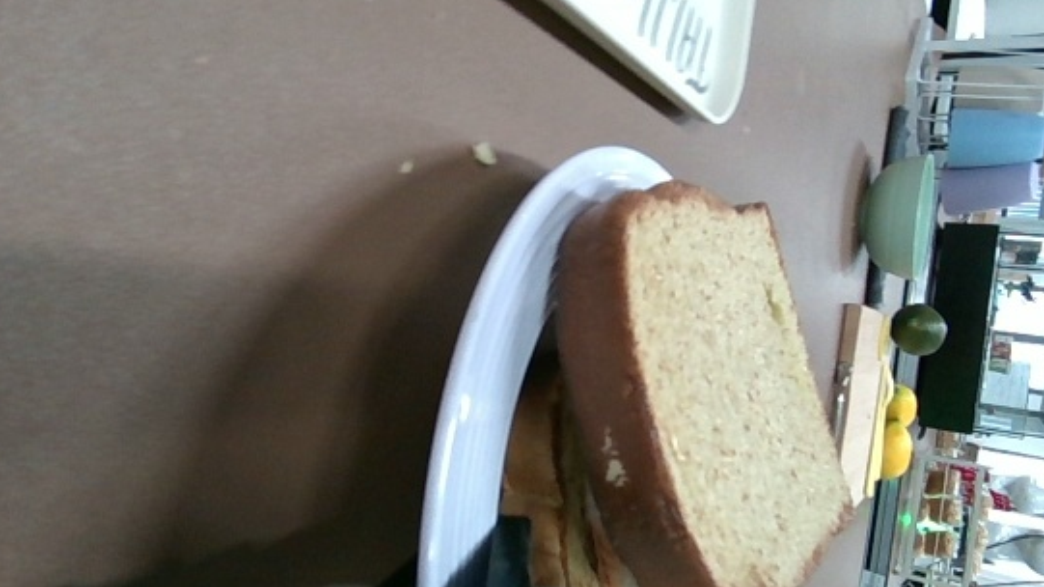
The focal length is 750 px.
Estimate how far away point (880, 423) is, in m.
1.00
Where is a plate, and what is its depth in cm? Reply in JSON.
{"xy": [508, 313], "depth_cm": 15.3}
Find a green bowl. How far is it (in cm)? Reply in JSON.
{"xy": [898, 207], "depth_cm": 75.0}
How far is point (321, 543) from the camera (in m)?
0.17
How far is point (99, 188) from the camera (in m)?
0.12
